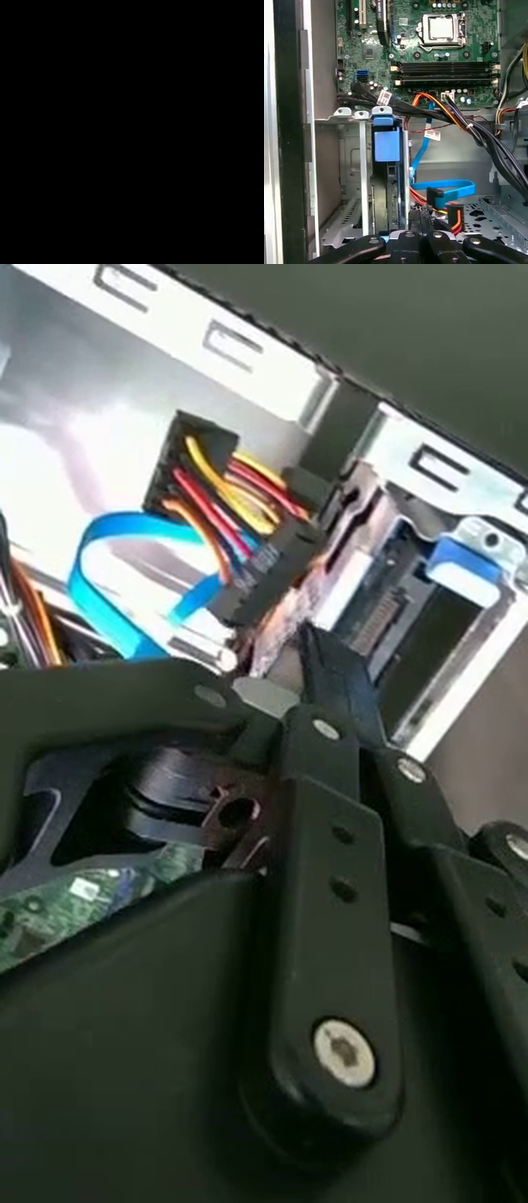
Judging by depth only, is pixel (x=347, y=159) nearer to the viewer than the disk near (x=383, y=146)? no
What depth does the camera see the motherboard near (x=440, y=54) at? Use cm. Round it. 32 centimetres
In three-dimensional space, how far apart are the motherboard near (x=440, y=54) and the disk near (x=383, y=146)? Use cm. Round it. 20 centimetres
